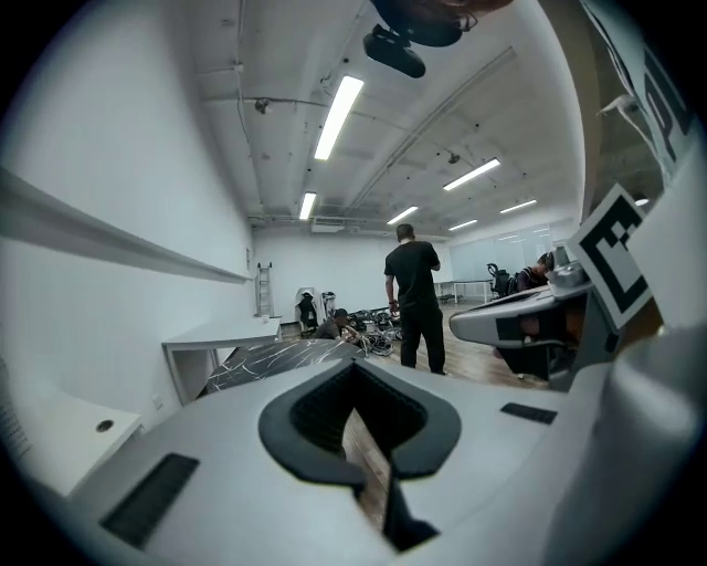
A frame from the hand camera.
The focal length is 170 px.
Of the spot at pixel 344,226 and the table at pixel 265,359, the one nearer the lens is the table at pixel 265,359.
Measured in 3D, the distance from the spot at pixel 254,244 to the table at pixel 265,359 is 4.51 m.
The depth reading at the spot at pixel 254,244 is 4.40 m.
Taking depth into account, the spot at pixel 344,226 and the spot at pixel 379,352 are 3.71 m apart.
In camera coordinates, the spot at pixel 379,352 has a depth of 2.54 m.
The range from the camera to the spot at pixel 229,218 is 2.13 m.
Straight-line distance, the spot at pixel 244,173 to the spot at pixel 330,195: 1.93 m.
